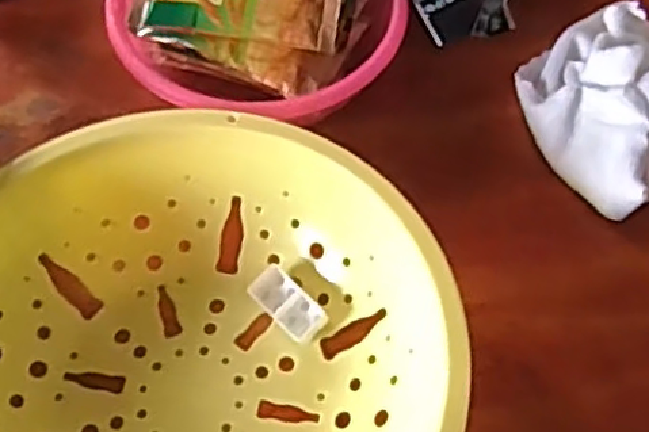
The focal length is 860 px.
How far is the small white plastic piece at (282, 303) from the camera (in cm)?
44.4
